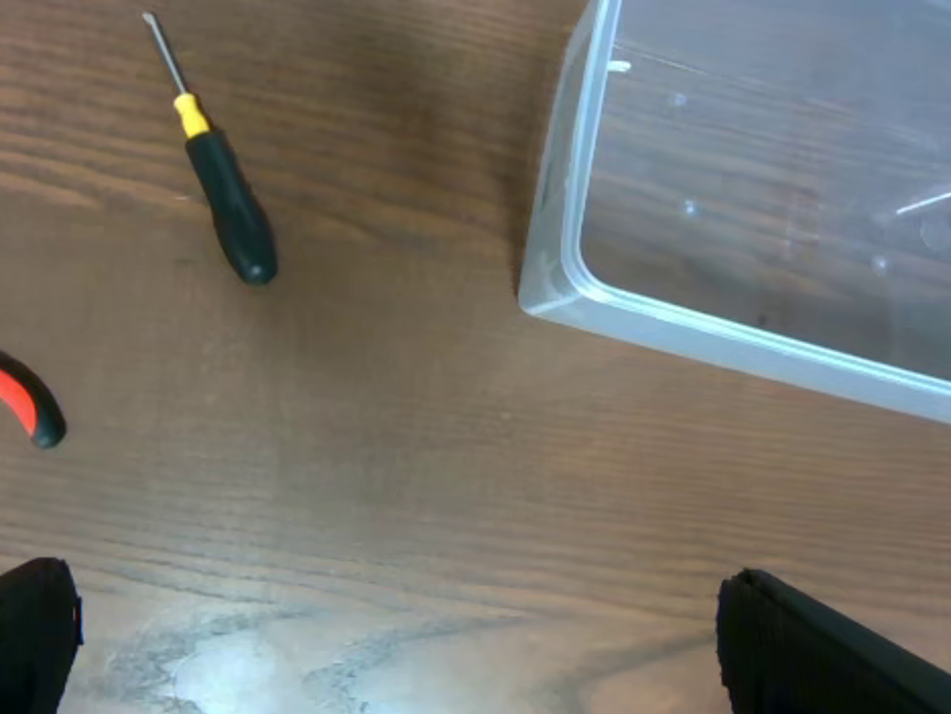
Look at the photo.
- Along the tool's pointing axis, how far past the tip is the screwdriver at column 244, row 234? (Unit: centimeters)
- ~24 cm
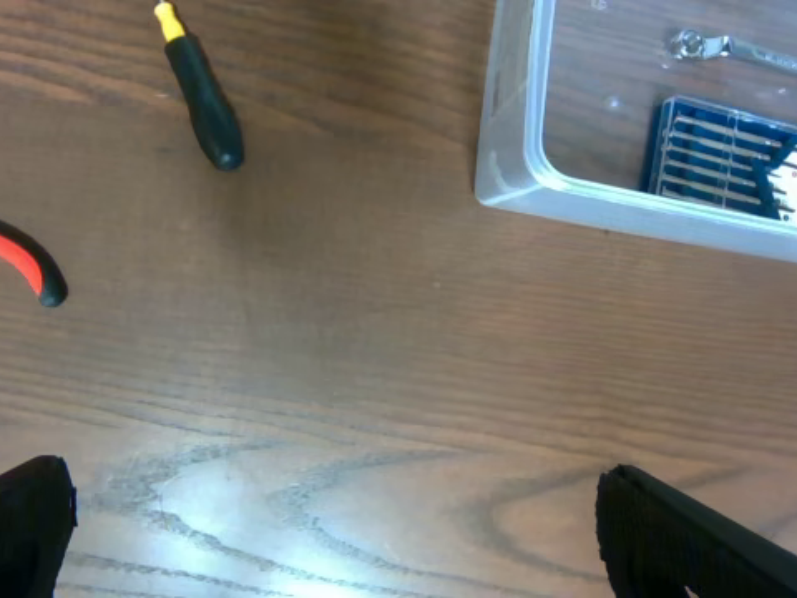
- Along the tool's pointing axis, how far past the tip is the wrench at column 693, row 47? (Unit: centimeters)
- ~32 cm
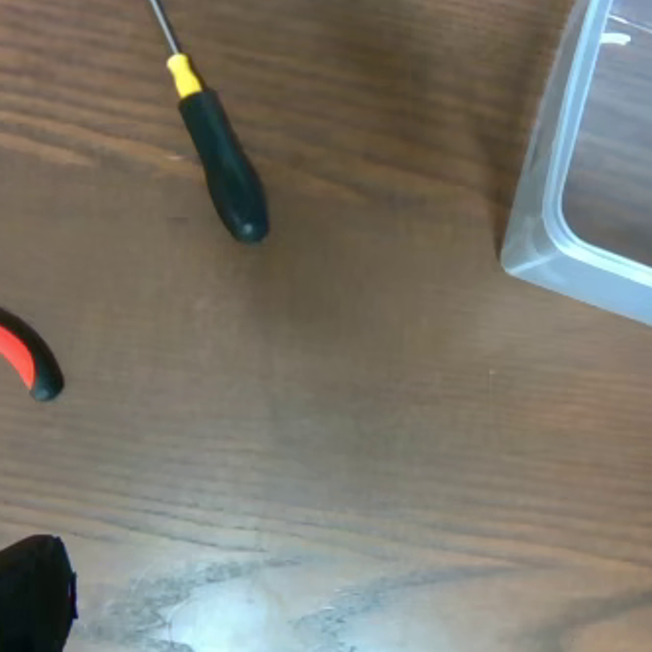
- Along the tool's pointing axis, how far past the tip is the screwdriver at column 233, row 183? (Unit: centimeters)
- ~24 cm
